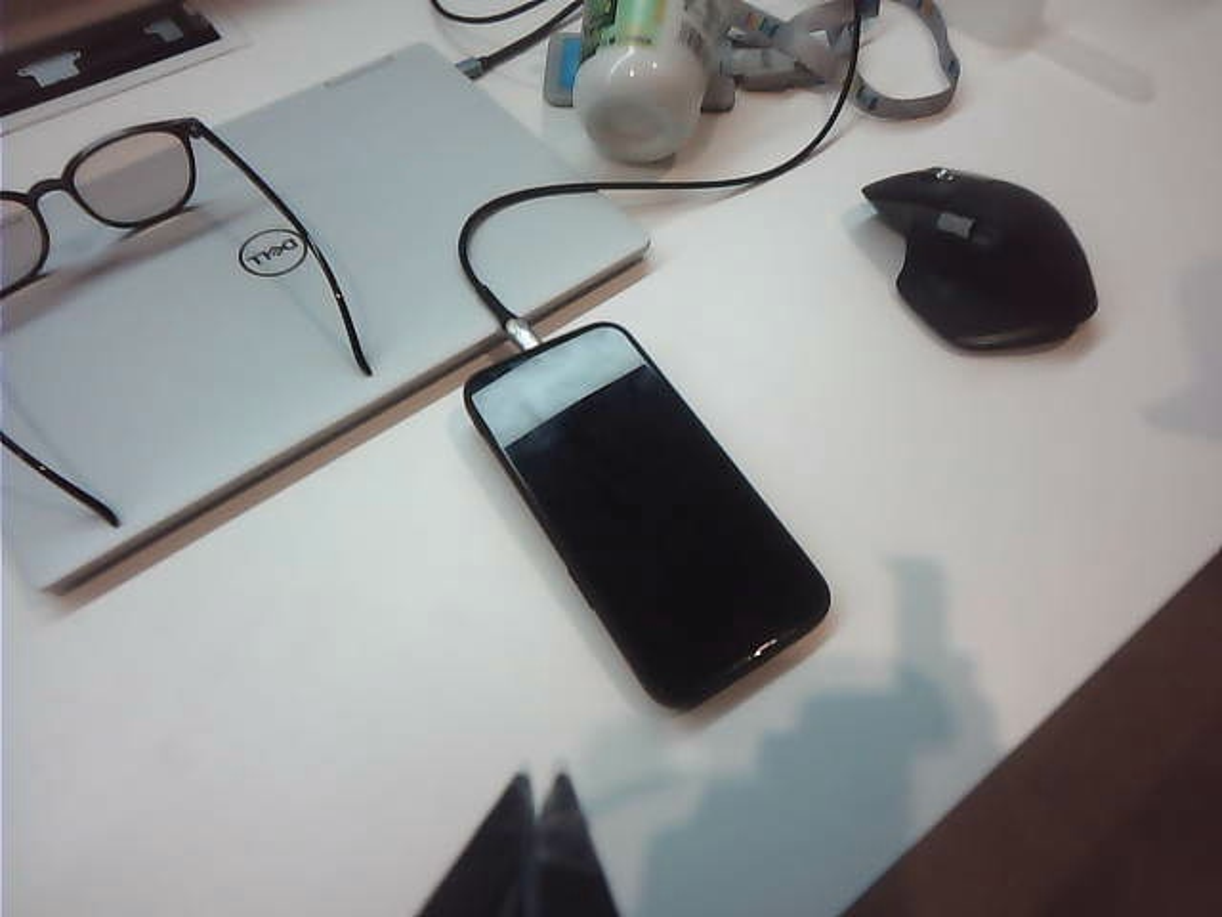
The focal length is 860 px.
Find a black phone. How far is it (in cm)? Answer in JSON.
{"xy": [644, 505], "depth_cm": 34.2}
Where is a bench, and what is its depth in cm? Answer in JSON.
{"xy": [993, 480], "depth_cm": 36.9}
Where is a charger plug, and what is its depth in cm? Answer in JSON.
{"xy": [526, 335], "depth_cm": 38.4}
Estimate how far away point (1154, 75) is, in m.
0.53
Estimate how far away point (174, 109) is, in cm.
49.1
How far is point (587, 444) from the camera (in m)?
0.35
